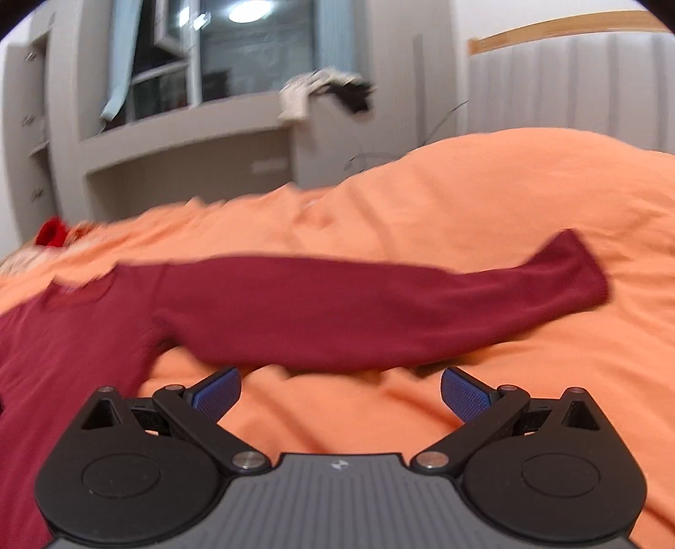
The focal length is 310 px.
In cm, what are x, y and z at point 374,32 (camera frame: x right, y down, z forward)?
(15.9, -138.4, 121.3)

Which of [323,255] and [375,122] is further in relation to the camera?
[375,122]

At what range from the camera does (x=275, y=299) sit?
21.8 centimetres

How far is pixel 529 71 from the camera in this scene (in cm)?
69.5

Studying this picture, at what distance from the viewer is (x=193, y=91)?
166.3 centimetres

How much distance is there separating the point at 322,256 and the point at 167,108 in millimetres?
2402

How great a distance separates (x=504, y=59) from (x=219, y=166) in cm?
179.7

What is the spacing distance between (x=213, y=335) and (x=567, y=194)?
1.128ft

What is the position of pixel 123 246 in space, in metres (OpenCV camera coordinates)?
(-0.378, -0.082, 0.433)

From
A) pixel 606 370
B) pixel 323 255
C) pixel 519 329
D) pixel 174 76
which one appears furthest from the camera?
pixel 174 76

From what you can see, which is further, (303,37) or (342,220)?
(303,37)

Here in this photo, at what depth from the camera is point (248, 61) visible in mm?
1755

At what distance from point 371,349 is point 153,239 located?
44.3 centimetres

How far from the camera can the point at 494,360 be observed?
0.561ft

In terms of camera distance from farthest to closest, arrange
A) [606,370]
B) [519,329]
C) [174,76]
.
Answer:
[174,76]
[519,329]
[606,370]

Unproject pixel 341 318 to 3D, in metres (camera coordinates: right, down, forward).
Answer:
(-0.002, 0.015, 0.203)

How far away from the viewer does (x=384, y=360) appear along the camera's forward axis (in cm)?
18.3

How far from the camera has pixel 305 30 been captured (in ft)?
5.640

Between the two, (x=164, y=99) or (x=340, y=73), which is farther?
(x=164, y=99)

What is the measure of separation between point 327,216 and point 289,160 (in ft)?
6.082

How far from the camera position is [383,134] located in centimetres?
149.9

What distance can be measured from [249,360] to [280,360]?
0.020 metres

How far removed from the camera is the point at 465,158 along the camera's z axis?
0.344 meters
